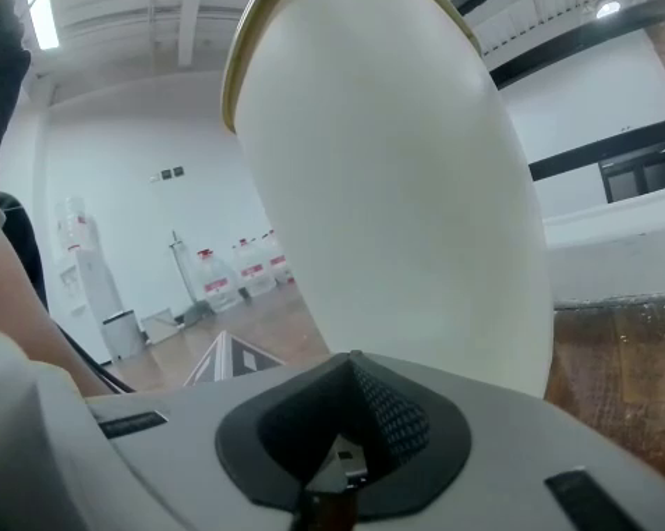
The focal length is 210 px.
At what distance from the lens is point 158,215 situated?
1.906 metres

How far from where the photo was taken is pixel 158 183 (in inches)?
74.42

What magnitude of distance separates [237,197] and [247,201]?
123 millimetres

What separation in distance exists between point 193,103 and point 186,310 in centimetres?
249.1

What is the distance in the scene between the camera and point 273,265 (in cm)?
221.6

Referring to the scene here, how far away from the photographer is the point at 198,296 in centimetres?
207.9

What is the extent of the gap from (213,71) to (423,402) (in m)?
3.745

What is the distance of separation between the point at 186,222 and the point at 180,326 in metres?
1.084

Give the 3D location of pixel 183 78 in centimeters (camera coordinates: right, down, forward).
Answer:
(-206.4, -239.9, 186.4)

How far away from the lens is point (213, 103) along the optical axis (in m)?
2.089

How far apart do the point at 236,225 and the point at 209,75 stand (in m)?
2.192

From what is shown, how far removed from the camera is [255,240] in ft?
7.168

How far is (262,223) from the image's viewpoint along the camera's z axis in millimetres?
2393

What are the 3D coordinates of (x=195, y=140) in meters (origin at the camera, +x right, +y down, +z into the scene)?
(-1.667, -1.449, 2.042)

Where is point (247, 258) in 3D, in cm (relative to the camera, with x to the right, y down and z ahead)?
(-88.4, -6.3, 213.1)

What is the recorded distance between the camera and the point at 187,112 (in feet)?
6.423

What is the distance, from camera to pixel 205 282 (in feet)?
6.486
